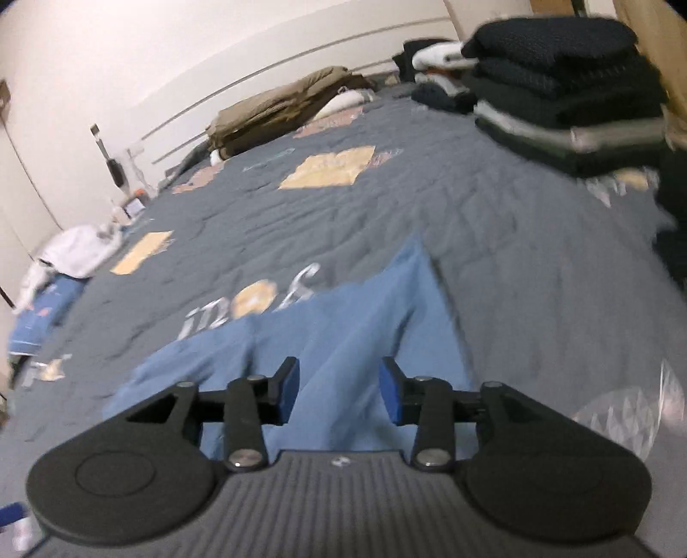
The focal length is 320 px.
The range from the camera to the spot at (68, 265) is 80.7 cm.
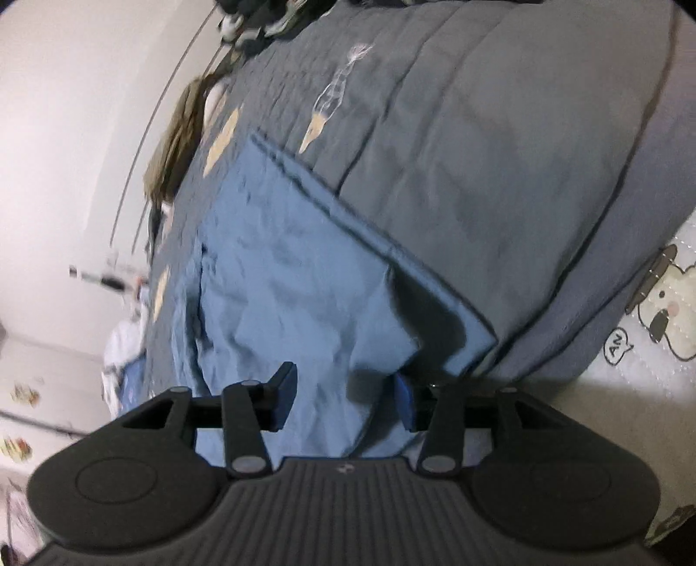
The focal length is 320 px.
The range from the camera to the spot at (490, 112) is 13.2 cm.
